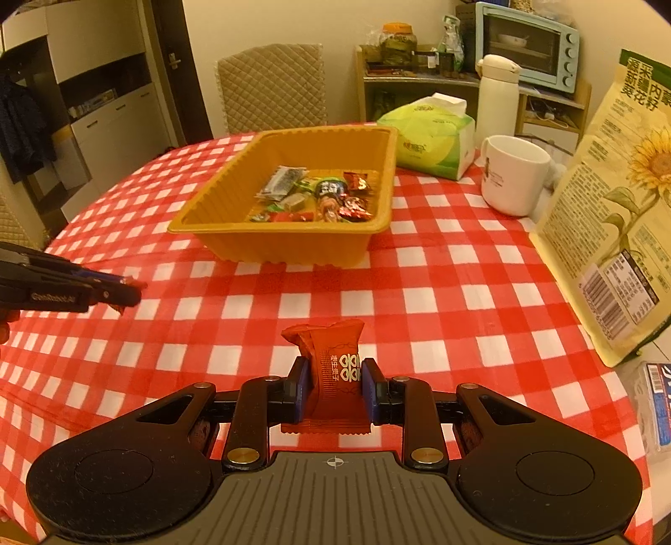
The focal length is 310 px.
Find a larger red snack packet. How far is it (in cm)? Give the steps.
Position in the image: (334, 406)
Opposite edges: (325, 326), (325, 432)
Apparent size = 432 - 326 = 106 px
Actual size ≈ 4.7 cm
Depth = focal length · actual size / apparent size = 310 · 4.7 / 106 = 13.7 cm
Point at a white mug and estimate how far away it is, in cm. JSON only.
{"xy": [518, 167], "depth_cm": 29.1}
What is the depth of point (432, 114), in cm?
37.9
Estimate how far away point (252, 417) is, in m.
0.07
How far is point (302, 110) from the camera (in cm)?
109.3
